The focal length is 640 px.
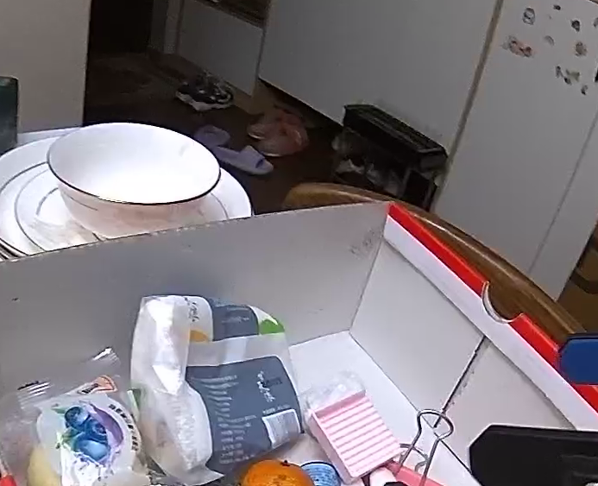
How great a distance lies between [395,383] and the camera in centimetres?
42.9

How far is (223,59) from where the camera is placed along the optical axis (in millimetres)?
2899

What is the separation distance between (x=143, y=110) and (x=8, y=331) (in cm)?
241.5

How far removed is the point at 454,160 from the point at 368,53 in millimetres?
500

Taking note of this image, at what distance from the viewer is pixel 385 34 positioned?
86.01 inches

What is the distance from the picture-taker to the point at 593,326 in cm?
164.4

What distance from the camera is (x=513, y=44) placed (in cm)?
184.3

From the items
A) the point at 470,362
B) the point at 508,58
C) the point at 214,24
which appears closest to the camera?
the point at 470,362

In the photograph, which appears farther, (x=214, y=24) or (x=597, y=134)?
(x=214, y=24)

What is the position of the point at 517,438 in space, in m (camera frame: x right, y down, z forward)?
(0.060, 0.049, 0.160)

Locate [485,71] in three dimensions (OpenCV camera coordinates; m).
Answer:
(0.596, -0.543, 1.930)

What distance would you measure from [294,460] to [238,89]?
2.645 meters

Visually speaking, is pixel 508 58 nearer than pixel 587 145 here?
No

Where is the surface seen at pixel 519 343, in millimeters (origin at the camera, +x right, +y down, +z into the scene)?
(123, 51, 340)

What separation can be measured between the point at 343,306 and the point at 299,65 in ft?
7.315

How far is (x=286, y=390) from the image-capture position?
36.3 cm

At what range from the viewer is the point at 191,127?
254.6 centimetres

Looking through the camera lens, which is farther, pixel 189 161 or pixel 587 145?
pixel 587 145

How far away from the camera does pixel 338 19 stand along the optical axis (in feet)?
7.628

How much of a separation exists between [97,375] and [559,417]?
0.253m

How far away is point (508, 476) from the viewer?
16.0 cm

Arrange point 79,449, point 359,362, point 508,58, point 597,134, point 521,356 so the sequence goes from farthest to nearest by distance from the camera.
point 508,58 > point 597,134 > point 359,362 > point 521,356 > point 79,449

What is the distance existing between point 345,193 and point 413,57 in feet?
5.444
